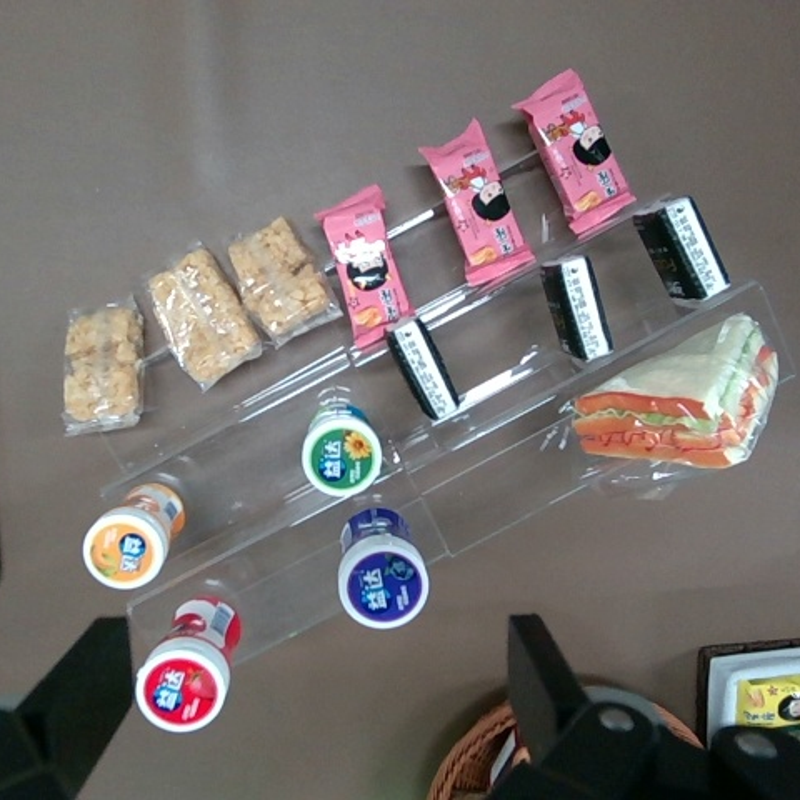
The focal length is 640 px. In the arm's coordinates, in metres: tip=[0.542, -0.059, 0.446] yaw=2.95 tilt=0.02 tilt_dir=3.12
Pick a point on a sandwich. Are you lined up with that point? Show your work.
Sandwich: at (689, 404)
Where the gripper would land: (344, 427)
Gap right in the picture: about 0.202 m
Gap up in the picture: about 0.021 m
Picture right, in the arm's axes = (cos(yaw), sin(yaw)) = (cos(2.95), sin(2.95)) = (-0.982, 0.190)
Picture up, in the arm's axes = (-sin(yaw), cos(yaw)) = (-0.190, -0.982)
Move = gap right * picture right + gap up * picture up = 0.202 * (-0.982, 0.190) + 0.021 * (-0.190, -0.982) = (-0.202, 0.018) m
Goal = tip + move = (0.542, -0.059) + (-0.202, 0.018) = (0.340, -0.041) m
Distance to move = sqrt((-0.202)^2 + 0.018^2) = 0.203 m
Lined up (within 0.02 m)? 0.203 >= 0.02, so no
